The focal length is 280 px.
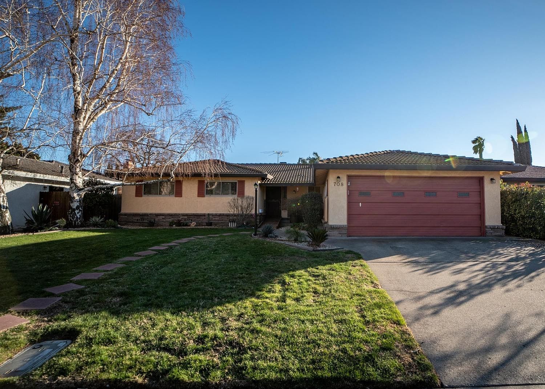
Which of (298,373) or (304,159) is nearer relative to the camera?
(298,373)

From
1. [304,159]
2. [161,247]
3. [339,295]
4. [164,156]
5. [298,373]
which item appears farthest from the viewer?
[304,159]

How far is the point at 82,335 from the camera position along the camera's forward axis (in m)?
2.86

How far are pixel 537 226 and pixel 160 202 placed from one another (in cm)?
1675

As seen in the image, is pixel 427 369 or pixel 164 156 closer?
pixel 427 369

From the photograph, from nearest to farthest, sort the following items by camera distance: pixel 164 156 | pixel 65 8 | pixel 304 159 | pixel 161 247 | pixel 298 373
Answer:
1. pixel 298 373
2. pixel 161 247
3. pixel 65 8
4. pixel 164 156
5. pixel 304 159

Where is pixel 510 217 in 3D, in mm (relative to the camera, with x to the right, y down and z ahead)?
(8885, 868, 10375)

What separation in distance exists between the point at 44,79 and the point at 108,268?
837 cm

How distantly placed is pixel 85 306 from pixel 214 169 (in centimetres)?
1097

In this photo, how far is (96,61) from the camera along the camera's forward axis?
11594 millimetres

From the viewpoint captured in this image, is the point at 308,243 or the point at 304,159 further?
the point at 304,159

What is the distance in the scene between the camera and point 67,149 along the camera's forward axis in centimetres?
1108

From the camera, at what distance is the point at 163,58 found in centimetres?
1157

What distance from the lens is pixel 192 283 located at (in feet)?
14.9

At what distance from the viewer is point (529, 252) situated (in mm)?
7371

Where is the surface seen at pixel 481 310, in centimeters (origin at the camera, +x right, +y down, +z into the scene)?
(283, 157, 375)

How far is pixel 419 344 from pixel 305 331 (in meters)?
1.18

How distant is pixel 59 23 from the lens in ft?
32.3

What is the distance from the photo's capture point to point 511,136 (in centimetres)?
3231

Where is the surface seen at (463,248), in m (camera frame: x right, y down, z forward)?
(5.45, 1.55, 7.95)

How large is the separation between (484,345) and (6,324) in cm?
521

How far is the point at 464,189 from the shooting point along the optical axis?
1044 cm

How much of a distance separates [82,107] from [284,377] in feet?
44.9
